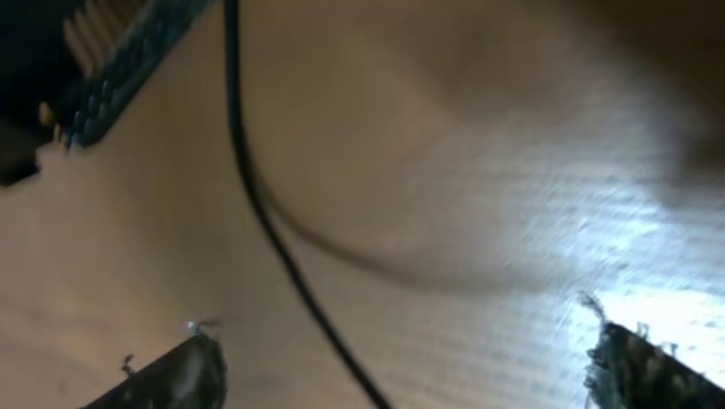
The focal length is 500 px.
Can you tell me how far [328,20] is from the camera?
158 millimetres

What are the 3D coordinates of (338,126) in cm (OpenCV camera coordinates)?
(-0.8, -2.6, 16.9)

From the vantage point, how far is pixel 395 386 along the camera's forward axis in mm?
194

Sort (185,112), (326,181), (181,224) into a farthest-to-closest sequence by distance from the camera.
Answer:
(181,224)
(185,112)
(326,181)

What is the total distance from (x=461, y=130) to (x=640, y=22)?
53mm

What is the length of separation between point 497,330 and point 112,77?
151mm

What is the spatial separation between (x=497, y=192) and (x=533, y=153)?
0.052 ft

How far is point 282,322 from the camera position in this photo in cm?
22.3

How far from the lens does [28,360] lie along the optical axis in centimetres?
45.7

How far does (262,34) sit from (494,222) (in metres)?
0.103

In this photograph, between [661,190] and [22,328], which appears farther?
[22,328]

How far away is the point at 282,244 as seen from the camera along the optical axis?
0.677 ft

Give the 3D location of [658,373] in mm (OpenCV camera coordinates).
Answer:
(49, 28, 78)

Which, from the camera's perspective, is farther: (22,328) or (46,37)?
(22,328)

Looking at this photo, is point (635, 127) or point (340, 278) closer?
point (635, 127)

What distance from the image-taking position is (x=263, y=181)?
0.656 ft

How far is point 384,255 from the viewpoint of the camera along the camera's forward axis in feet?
0.576

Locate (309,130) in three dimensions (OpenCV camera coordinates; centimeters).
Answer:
(-1.8, -2.6, 17.7)

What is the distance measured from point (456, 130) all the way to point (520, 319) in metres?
0.062

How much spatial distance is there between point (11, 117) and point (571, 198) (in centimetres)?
14.7

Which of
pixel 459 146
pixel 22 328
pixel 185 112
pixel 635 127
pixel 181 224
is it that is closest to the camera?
pixel 635 127

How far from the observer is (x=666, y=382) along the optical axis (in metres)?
0.076

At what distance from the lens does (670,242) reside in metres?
0.119
